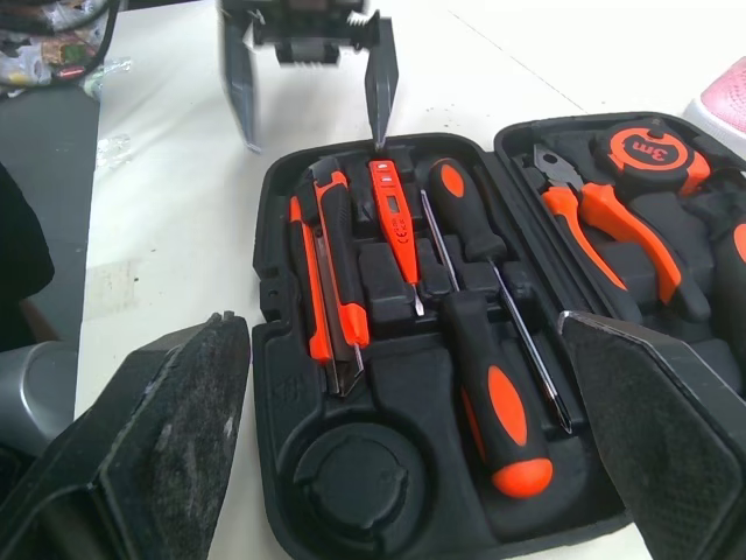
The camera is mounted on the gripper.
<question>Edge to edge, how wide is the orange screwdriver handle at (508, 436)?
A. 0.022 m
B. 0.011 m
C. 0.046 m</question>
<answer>A</answer>
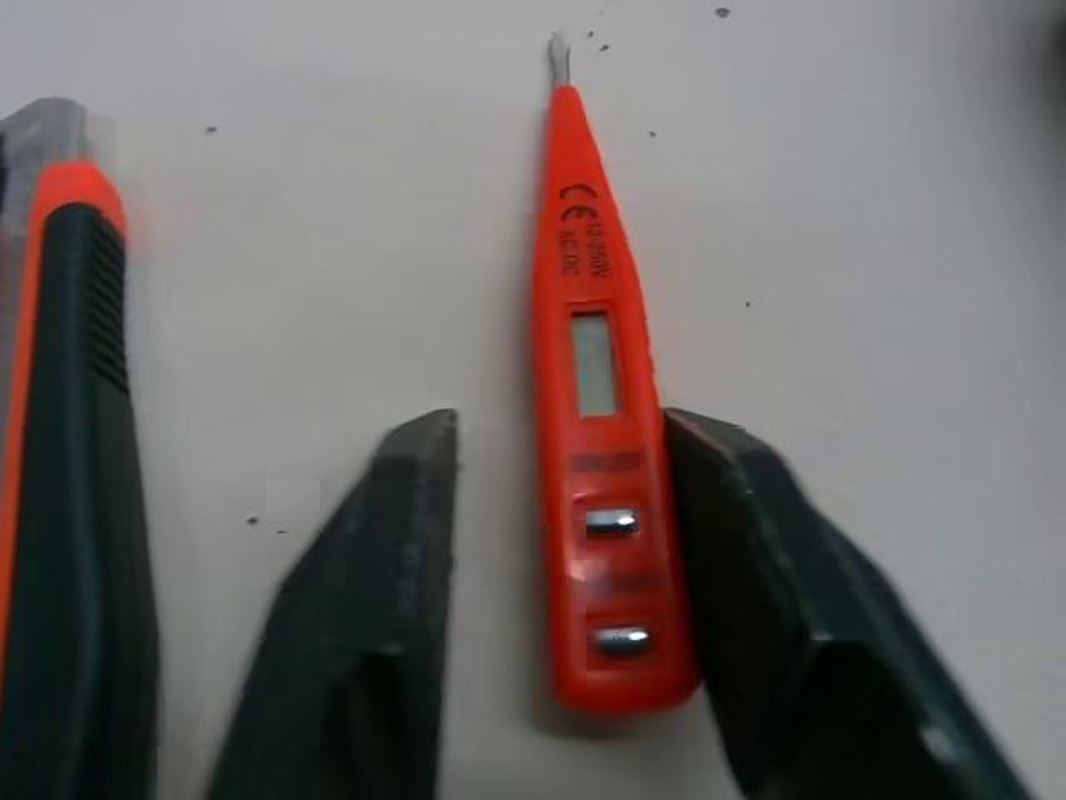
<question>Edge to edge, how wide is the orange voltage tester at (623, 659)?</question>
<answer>0.017 m</answer>
